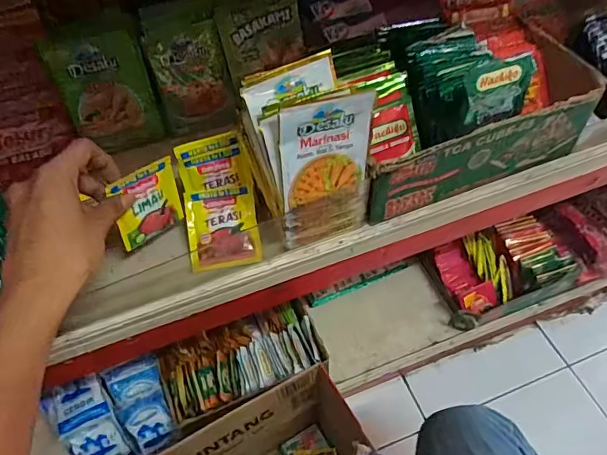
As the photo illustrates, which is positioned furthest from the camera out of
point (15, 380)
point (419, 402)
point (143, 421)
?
point (419, 402)

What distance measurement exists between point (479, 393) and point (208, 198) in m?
0.68

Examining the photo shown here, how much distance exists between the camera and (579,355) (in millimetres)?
1111

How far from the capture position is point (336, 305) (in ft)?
2.96

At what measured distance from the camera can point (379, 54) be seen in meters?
0.50

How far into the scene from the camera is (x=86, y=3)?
600 millimetres

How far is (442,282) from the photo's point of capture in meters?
0.90

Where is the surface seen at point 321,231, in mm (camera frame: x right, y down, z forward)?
(18, 4, 468)

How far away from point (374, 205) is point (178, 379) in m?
0.45

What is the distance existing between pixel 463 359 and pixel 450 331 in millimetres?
90

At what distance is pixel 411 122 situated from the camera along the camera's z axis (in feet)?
1.59

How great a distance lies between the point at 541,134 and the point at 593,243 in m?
0.52

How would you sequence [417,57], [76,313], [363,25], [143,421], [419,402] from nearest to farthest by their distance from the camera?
[76,313] < [417,57] < [363,25] < [143,421] < [419,402]

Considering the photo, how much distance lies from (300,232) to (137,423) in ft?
1.55

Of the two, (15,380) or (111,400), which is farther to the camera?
(111,400)

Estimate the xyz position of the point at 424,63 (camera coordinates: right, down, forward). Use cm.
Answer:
(12.0, -16.2, 47.7)

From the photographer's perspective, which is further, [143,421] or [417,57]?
[143,421]

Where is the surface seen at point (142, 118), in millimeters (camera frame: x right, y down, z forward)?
(-183, -124, 545)

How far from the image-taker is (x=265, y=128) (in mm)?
373

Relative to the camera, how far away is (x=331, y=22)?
2.079ft

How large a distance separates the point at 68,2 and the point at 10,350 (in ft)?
1.61

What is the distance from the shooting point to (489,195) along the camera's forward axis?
0.53m

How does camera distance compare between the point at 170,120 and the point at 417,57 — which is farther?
the point at 170,120
